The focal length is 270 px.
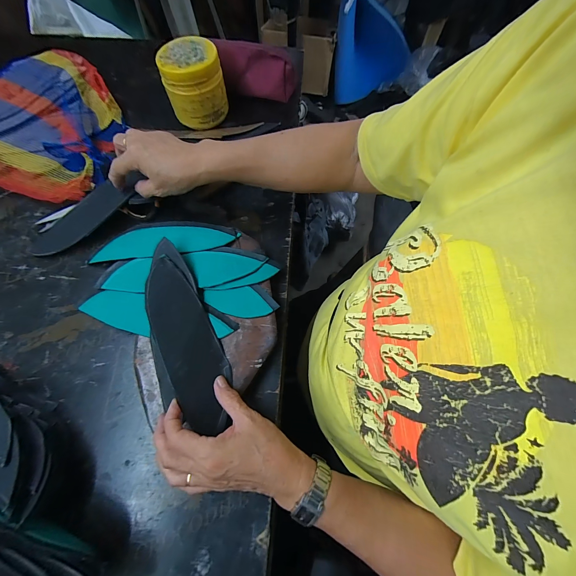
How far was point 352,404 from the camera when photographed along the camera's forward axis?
292 mm

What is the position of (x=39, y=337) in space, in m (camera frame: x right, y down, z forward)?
(-0.331, 0.066, 0.362)

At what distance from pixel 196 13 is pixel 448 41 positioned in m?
1.338

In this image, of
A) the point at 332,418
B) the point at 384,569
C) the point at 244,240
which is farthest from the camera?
the point at 244,240

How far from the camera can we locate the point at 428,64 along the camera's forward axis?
1.241 m

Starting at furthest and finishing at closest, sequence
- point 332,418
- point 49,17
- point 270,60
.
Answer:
point 49,17, point 270,60, point 332,418

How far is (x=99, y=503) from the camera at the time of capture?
0.295 m

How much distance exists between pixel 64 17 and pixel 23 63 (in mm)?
310

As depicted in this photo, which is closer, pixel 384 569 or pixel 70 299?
pixel 384 569

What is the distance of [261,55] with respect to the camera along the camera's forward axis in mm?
462

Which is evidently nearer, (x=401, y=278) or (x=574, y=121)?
(x=574, y=121)

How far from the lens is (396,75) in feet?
4.564

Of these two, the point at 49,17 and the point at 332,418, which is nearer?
the point at 332,418

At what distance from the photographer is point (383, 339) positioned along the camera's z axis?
0.248 meters

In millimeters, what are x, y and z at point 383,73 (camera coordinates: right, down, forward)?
(485, -1088, 1385)

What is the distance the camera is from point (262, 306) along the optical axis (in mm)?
354

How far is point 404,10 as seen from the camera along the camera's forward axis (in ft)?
4.256

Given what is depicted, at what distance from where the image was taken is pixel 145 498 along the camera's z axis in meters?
0.297

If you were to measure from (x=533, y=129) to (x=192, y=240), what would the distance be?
35.6cm

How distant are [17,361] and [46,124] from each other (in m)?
0.392

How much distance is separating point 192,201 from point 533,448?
0.448 meters

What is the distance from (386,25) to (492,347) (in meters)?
1.686

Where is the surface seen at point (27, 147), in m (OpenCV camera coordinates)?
(-0.420, -0.226, 0.439)
